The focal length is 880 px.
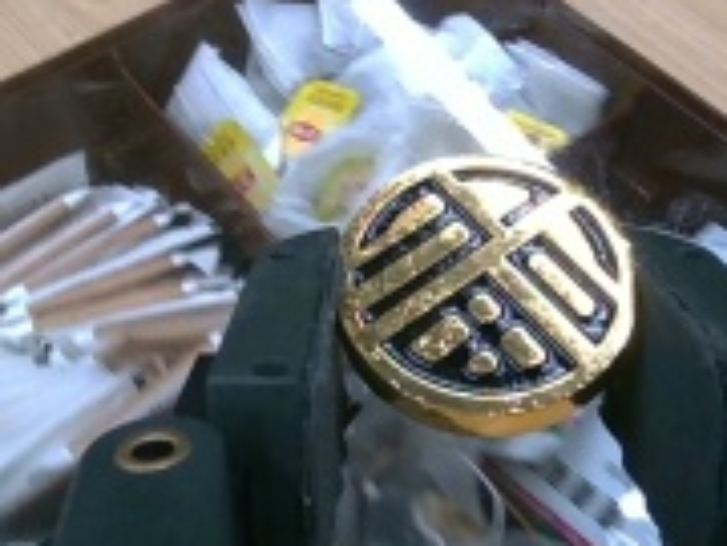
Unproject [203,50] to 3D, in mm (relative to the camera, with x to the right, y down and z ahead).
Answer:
(-54, -77, 301)

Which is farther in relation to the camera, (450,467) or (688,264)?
(450,467)

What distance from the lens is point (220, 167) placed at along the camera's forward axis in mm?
287

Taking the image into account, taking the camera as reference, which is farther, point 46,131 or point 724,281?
point 46,131

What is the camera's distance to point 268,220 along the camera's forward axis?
25.9cm

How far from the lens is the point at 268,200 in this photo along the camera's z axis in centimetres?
26.8

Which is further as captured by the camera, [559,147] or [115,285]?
[559,147]

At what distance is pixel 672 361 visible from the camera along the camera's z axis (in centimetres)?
8.3

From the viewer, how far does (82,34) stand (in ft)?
1.270

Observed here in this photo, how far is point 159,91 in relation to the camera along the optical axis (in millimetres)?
304

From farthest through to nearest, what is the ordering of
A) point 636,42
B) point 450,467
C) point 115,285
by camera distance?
1. point 636,42
2. point 115,285
3. point 450,467

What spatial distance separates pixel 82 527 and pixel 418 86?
0.769 ft

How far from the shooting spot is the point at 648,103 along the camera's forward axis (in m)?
0.273

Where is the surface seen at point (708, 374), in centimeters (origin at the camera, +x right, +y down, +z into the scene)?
(3.0, 0.9, 7.5)

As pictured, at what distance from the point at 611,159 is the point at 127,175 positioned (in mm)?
165

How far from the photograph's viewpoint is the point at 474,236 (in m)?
0.098

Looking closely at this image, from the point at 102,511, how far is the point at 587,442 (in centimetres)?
18.2

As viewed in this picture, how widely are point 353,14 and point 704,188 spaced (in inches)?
5.50

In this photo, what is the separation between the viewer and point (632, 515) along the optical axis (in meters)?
0.213

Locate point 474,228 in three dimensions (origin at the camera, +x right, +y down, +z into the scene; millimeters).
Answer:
(13, -5, 99)

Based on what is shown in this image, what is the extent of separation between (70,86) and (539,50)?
6.22 inches

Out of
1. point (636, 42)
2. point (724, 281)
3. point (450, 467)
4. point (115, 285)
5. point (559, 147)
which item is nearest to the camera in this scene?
point (724, 281)
